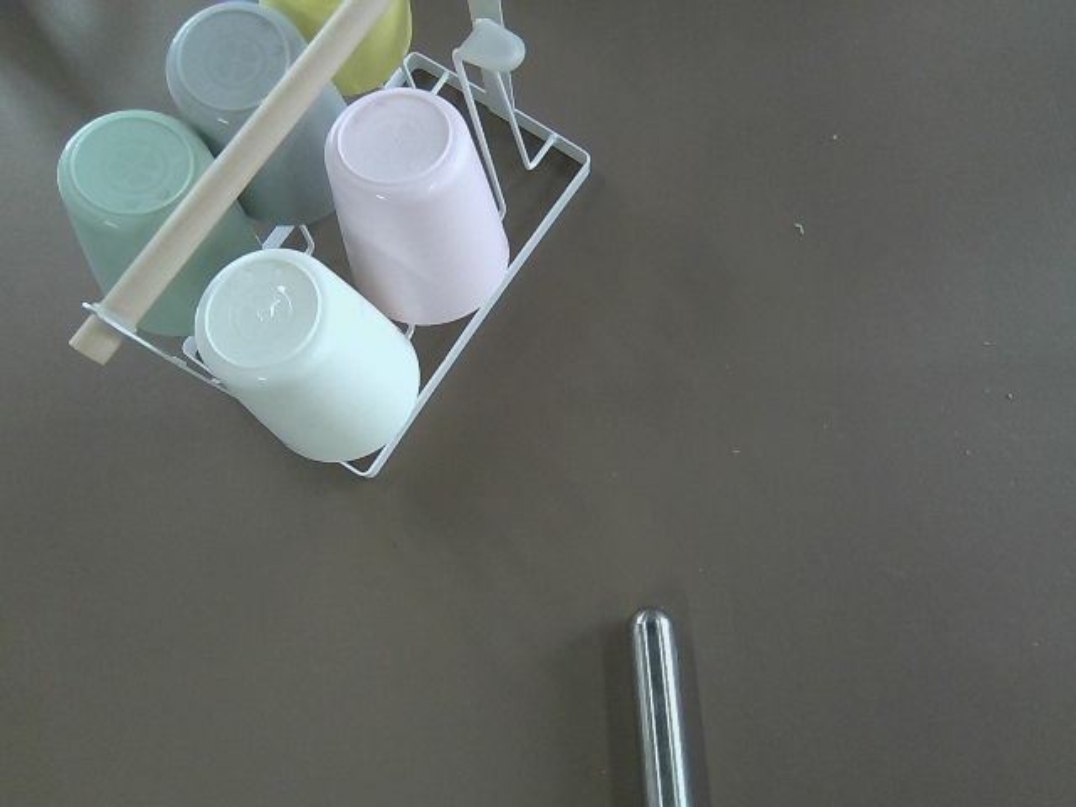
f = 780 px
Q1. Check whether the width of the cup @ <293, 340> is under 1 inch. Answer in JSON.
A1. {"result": false}

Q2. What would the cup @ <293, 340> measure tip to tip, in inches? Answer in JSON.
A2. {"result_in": 3.9}

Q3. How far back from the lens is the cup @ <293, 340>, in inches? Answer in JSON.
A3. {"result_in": 11.3}

